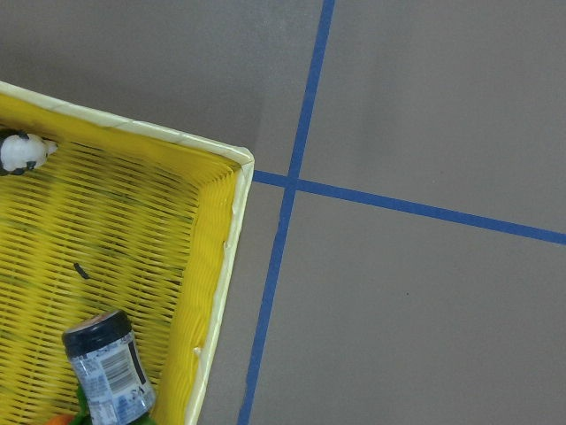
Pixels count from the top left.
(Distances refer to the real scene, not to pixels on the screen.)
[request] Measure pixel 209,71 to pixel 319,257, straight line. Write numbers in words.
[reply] Nineteen centimetres.
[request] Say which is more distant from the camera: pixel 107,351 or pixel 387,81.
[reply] Pixel 387,81.
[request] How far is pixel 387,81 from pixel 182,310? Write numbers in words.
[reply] Twenty-seven centimetres.
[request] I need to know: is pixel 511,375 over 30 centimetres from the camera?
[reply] Yes.
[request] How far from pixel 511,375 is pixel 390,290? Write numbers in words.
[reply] Fifteen centimetres.
